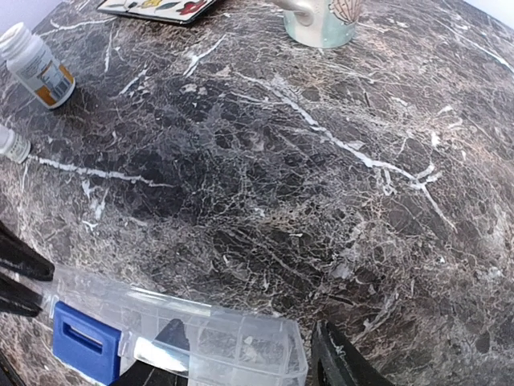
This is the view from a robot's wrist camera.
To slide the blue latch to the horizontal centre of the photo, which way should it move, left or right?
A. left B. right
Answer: B. right
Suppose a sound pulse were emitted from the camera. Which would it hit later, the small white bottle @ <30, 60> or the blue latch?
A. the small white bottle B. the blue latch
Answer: A. the small white bottle
